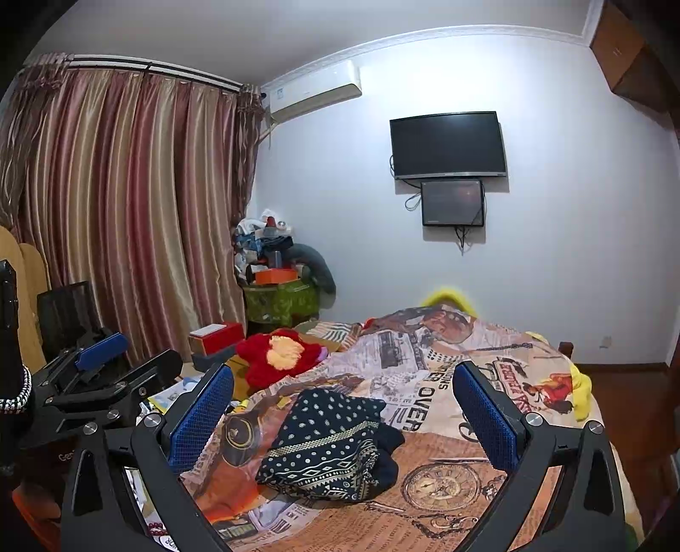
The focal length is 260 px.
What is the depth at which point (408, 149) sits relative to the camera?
1527mm

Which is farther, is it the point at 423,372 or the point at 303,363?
the point at 303,363

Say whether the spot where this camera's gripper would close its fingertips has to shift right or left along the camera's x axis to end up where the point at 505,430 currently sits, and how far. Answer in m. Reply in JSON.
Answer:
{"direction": "right", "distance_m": 0.057}

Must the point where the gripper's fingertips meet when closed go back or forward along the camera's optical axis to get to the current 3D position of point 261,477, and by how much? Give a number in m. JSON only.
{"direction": "forward", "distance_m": 0.220}

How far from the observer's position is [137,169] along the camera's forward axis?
1217 millimetres

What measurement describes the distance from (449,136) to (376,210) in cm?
75.0

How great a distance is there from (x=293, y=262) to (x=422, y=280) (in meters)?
0.94

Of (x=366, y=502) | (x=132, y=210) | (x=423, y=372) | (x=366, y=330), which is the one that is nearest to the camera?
(x=366, y=502)

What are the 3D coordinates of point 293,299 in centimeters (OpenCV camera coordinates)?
(-35.6, 9.9, 186.9)

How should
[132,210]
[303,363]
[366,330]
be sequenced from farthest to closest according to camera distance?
[132,210] > [366,330] > [303,363]

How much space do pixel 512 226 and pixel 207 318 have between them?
7.358ft

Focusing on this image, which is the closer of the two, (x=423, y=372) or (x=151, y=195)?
(x=423, y=372)

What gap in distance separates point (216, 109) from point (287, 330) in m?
2.14

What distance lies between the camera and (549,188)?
1.16 metres

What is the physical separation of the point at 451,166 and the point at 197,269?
1919 mm

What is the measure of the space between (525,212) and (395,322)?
1154 mm

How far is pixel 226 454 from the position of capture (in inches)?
16.01

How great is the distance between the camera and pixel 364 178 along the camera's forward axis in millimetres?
1789

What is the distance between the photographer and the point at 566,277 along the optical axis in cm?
121.6

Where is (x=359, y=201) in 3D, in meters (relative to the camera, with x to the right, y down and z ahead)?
(0.124, -0.616, 1.848)

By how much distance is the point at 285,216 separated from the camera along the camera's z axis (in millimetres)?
2203

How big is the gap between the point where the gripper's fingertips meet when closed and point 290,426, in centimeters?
39.5

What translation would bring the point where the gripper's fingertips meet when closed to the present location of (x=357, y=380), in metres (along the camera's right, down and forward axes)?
(0.038, 0.228, 0.561)

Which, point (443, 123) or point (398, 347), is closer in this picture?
point (398, 347)

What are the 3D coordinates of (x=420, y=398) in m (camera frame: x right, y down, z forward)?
(0.186, 0.273, 0.568)

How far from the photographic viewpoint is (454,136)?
135.6cm

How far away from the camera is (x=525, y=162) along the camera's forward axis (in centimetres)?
120.7
